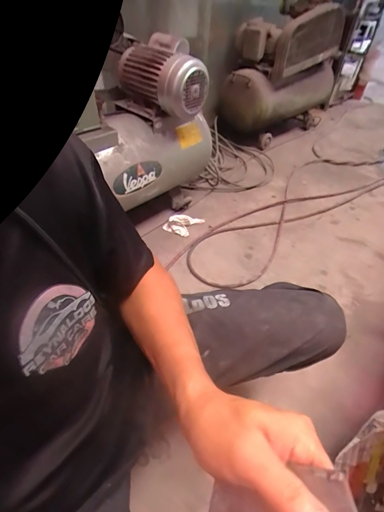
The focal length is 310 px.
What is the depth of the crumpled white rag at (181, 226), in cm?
135.0
